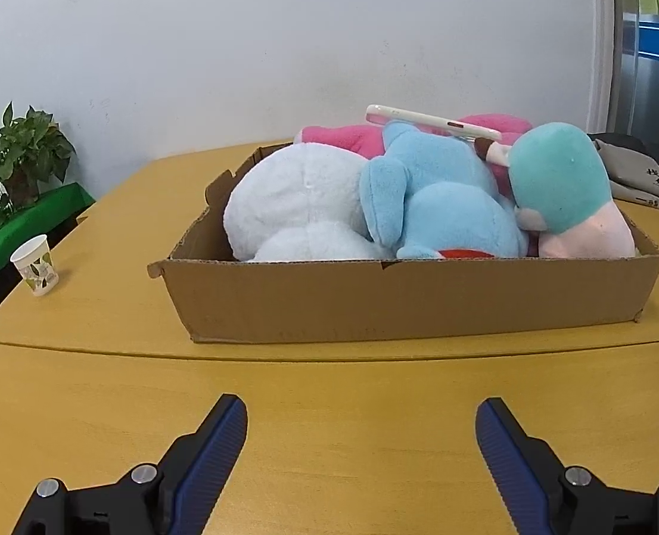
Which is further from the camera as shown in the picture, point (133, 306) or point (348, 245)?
point (133, 306)

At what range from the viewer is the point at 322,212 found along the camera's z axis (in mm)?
313

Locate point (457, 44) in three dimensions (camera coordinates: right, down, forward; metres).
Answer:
(0.331, -0.618, 0.830)

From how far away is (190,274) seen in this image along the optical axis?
263 millimetres

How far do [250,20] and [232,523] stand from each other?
1073 millimetres

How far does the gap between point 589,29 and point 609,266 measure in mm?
1021

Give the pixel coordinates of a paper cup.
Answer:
(35, 266)

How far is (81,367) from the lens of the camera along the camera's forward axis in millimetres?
305

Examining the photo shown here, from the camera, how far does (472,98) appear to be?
909 millimetres

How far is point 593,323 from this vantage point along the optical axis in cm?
27.3

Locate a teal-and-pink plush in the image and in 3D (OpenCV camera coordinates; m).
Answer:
(566,191), at (0.194, -0.068, 0.255)

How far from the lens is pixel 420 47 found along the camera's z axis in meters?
0.849

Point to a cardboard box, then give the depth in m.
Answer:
(406, 296), 0.263 m

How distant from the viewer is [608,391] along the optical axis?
0.703ft

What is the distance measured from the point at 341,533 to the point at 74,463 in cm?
22.1

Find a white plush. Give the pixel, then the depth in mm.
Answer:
[293,209], 317 mm

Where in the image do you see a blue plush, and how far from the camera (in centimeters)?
(435, 198), 27.7 centimeters

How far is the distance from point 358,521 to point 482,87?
3.458ft

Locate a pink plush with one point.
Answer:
[340, 134]

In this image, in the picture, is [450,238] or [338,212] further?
[338,212]

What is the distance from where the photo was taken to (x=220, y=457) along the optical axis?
0.304 feet

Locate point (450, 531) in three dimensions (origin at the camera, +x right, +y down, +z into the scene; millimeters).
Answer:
(66, 148, 160)

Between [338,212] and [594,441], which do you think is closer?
[594,441]
